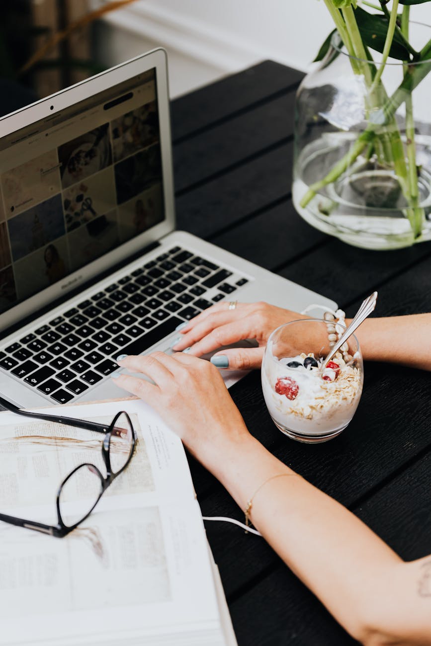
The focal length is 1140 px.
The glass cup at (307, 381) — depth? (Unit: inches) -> About 32.2 in.
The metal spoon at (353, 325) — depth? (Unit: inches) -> About 33.1 in.
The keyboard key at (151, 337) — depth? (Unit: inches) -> About 37.0 in.
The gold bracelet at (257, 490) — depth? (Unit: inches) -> About 30.6 in.
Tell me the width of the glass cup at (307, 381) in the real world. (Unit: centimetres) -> About 8.9 cm.
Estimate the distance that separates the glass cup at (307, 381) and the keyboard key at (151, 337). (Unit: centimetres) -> About 17.3 cm.
